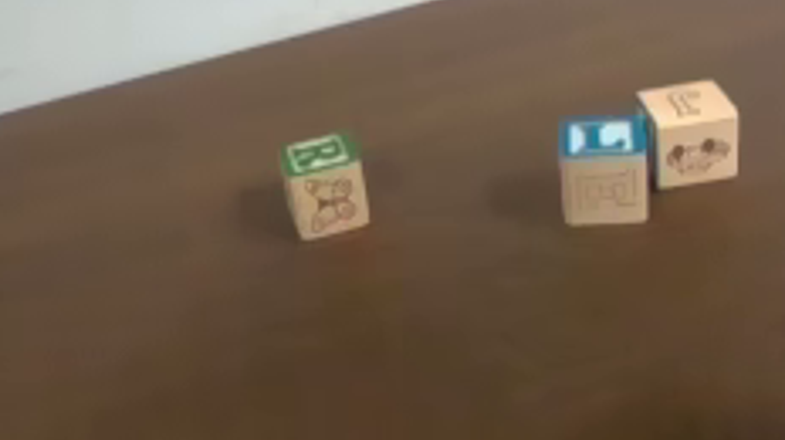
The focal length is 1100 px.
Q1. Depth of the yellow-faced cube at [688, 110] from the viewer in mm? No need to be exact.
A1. Estimated at 420 mm.

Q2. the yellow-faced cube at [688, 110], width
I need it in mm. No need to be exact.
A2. Probably around 33 mm.

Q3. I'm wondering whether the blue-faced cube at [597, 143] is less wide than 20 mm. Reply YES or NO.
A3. NO

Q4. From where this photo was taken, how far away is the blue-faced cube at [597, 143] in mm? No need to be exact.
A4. 412 mm, roughly.

